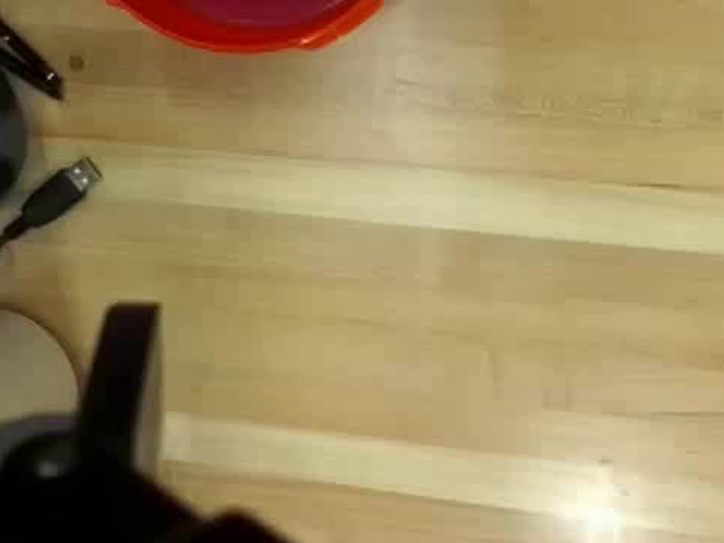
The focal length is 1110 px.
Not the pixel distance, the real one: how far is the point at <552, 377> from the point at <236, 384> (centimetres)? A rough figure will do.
15 centimetres

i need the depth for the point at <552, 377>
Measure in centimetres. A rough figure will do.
52 centimetres

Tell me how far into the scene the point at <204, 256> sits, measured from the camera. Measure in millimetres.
522 millimetres

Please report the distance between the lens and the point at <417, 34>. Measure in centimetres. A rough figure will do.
48 centimetres

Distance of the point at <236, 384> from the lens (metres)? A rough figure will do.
0.54 metres

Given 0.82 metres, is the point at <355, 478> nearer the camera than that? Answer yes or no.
Yes

